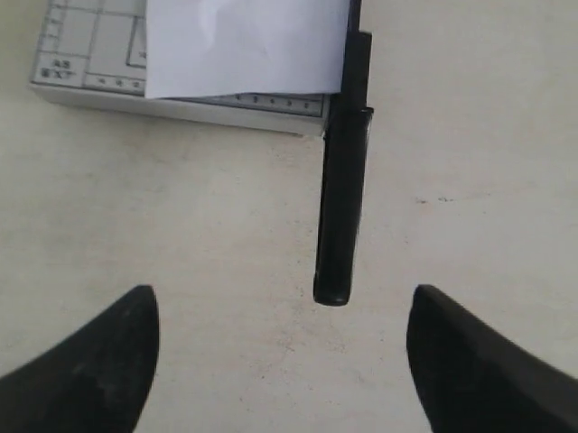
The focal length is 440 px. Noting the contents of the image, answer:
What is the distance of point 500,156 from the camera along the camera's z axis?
0.301 metres

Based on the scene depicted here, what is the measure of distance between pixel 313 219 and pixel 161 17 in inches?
6.12

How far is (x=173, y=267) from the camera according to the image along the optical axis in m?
0.283

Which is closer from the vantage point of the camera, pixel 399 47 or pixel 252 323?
pixel 252 323

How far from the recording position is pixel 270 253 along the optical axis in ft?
0.939

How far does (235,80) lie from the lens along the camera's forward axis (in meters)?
0.259

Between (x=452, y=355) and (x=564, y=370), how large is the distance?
0.246 metres

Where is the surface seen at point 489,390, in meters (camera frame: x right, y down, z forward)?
(0.036, 0.034, 0.079)

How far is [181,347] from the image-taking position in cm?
27.6

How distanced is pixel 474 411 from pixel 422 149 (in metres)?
0.234

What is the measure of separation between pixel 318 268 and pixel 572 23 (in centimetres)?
26.1

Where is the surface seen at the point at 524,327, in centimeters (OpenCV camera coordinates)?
(15.0, 8.3, 28.5)

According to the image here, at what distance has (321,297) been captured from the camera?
0.226 m

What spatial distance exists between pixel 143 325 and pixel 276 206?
19.0 centimetres

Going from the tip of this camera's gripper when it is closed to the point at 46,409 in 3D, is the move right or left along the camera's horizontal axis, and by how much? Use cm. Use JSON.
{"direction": "left", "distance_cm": 3.4}

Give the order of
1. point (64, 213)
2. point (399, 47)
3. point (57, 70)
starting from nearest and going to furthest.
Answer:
point (57, 70) → point (64, 213) → point (399, 47)

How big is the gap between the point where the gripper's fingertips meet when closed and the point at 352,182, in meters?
0.118

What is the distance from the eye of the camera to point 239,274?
284mm

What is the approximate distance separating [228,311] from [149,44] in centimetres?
16.9

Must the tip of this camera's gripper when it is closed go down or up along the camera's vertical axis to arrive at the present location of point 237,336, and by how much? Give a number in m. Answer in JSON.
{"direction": "down", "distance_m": 0.055}

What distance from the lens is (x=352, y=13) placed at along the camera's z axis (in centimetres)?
26.6

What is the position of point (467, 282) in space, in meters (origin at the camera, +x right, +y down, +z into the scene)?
(0.116, 0.055, 0.288)

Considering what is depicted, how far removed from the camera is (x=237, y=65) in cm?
26.1

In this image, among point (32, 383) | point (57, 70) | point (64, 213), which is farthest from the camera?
point (64, 213)

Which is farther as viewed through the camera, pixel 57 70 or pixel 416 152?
pixel 416 152

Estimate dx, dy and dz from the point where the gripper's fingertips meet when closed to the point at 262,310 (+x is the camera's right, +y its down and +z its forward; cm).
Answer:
(-1.5, 4.0, 16.1)

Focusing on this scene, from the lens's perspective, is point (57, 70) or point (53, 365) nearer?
point (53, 365)
